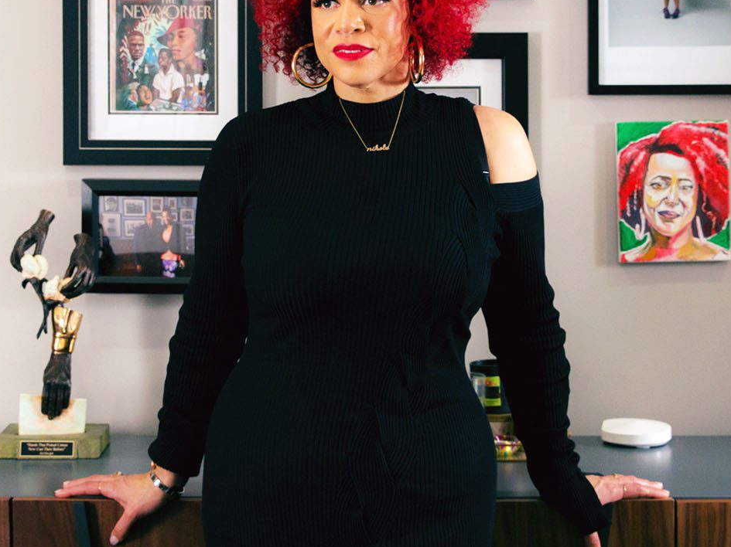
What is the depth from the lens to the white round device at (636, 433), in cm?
208.2
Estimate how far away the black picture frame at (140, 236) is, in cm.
218.9
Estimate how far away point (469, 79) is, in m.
2.17
